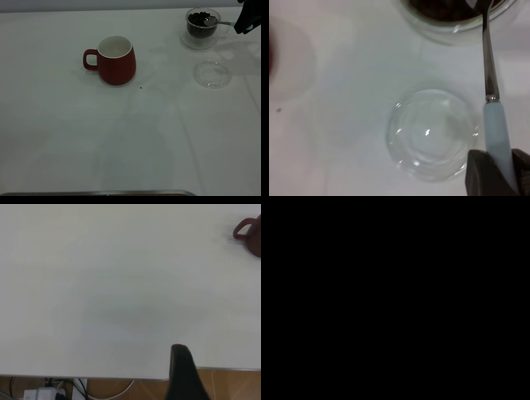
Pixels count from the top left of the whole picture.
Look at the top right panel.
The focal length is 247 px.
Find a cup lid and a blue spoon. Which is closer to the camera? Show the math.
Cup lid: pixel (432, 135), depth ≈ 24.3 cm
Blue spoon: pixel (497, 130), depth ≈ 9.8 cm
Comparison: 9.8 < 24.3
Closer to the camera: blue spoon
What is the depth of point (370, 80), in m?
0.253
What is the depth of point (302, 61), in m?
0.272
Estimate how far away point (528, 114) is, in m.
0.216
